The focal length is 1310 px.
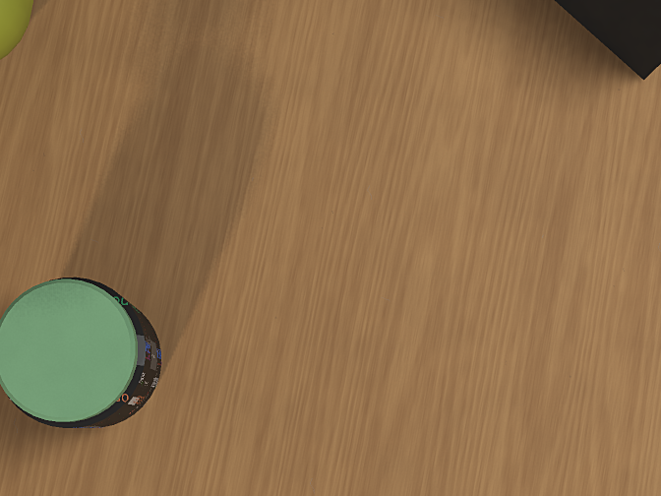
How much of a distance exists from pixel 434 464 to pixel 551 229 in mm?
145

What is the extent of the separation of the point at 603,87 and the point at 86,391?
341mm

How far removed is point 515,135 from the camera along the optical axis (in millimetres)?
739

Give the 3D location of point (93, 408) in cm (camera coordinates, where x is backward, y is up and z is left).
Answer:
(-60.4, -7.5, 11.0)

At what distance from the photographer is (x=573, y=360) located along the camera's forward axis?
72.3 centimetres

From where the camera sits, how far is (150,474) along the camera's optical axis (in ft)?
2.319

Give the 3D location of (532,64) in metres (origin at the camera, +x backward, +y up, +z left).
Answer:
(-0.745, 0.104, -0.115)

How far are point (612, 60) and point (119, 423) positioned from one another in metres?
0.343

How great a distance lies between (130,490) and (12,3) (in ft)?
0.876

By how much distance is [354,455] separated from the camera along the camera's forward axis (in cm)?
71.2

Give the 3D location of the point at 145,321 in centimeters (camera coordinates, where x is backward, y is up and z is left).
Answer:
(-67.1, -3.8, 9.6)

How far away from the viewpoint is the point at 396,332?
28.42 inches

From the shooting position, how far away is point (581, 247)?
73.2 cm

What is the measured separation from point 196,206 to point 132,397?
13.6 centimetres

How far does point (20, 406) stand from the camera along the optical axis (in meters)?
0.604

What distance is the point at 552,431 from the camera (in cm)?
71.7

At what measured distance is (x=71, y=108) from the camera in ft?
2.404

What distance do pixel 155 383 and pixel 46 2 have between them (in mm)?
227
